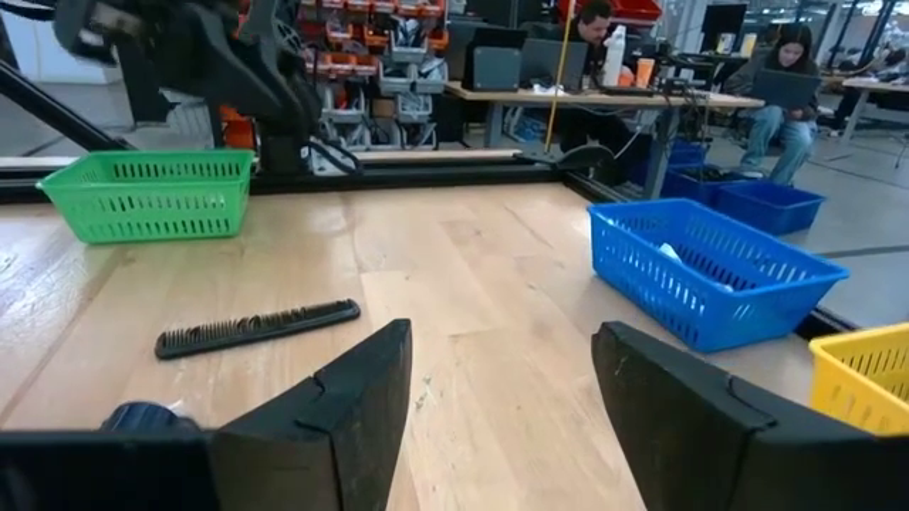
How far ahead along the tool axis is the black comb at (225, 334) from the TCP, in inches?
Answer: 6.4 in
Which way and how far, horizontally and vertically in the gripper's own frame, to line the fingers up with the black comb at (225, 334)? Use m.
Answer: left: 0.161 m; down: 0.093 m
